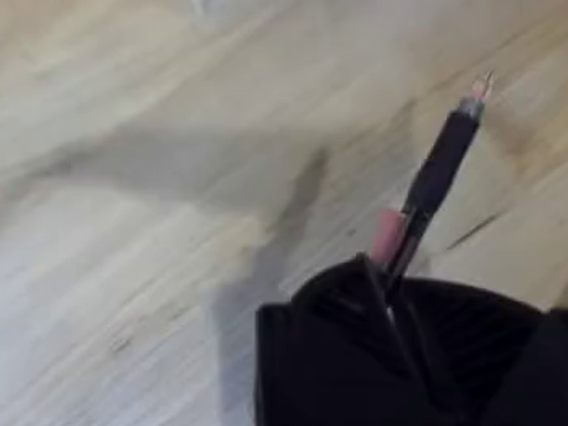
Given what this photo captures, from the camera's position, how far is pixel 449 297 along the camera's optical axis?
0.171 meters

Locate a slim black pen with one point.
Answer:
(437, 170)

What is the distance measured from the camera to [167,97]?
0.908 ft

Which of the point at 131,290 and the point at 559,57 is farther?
the point at 559,57

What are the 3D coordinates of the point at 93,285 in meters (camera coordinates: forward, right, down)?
(0.270, -0.090, 0.034)

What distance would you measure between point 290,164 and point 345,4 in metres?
0.080

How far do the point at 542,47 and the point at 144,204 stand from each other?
0.671 feet

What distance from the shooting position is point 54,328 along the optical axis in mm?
267

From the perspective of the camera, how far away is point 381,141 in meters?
0.287

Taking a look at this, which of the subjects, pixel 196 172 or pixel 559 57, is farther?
pixel 559 57

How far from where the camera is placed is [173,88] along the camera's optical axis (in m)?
0.277

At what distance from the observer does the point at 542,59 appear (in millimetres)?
296

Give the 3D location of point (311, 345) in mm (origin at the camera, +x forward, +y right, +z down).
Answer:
(150, 7, 34)

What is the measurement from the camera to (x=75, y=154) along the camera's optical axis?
271 mm

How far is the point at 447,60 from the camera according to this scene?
0.292 metres

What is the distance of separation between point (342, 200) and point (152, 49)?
0.113 metres
